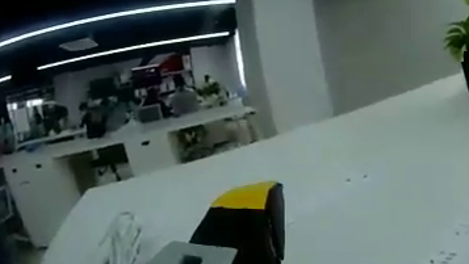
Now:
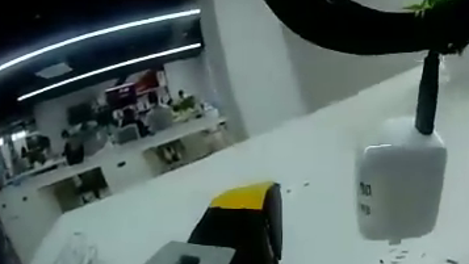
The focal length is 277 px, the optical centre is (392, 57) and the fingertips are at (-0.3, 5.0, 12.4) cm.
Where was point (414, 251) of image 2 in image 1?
[461, 253]
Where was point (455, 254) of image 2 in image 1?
out of view
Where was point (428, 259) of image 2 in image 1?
out of view
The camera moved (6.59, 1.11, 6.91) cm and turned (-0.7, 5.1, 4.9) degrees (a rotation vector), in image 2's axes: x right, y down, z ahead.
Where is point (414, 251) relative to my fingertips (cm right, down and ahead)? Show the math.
In image 1: (461, 253)
Lens distortion: too large to triangulate
Depth ≈ 19.6 cm
Right of the camera ≈ 1.9 cm
Down from the camera ≈ 16.8 cm
From the fingertips = (right, down, depth) - fingertips = (1.9, 16.8, 19.6) - (-0.3, 5.0, 12.4) = (2.2, 11.8, 7.2) cm
Between the fingers? no
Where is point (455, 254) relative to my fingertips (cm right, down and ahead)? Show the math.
In image 1: out of view, so can't triangulate
Depth ≈ 17.9 cm
Right of the camera ≈ 5.1 cm
Down from the camera ≈ 16.0 cm
From the fingertips = (right, down, depth) - fingertips = (5.1, 16.0, 17.9) - (-0.3, 5.0, 12.4) = (5.4, 11.0, 5.5) cm
Between the fingers? no
